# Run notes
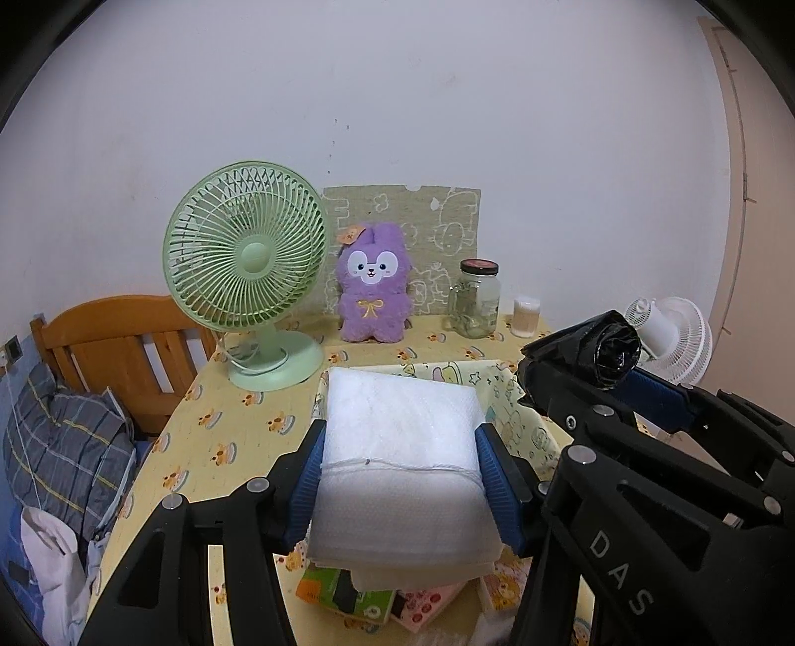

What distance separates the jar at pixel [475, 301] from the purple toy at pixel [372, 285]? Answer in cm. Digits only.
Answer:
18.4
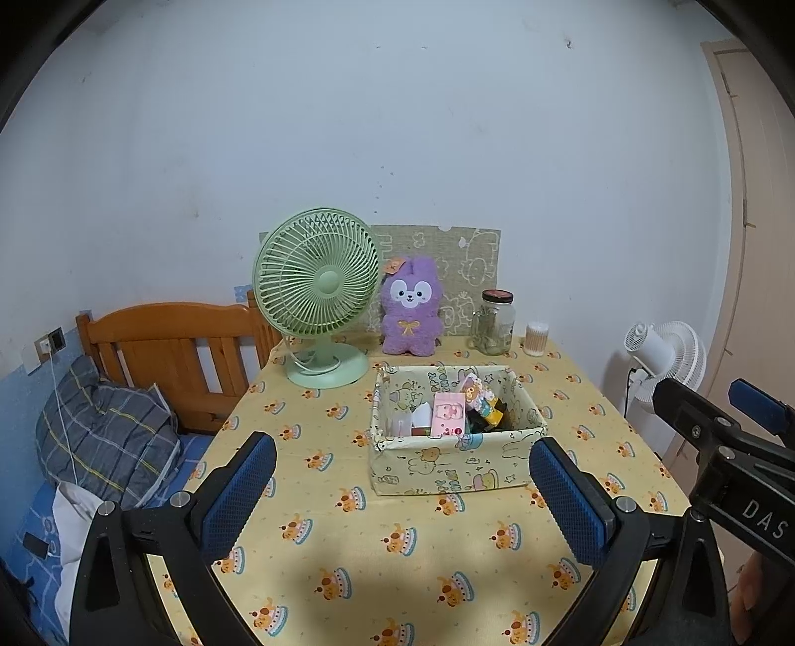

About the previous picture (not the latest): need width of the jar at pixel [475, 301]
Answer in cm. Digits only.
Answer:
9.2
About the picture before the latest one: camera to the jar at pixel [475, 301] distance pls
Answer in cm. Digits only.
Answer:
53.6
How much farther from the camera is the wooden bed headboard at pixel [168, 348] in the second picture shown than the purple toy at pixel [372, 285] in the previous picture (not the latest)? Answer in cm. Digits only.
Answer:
22.6
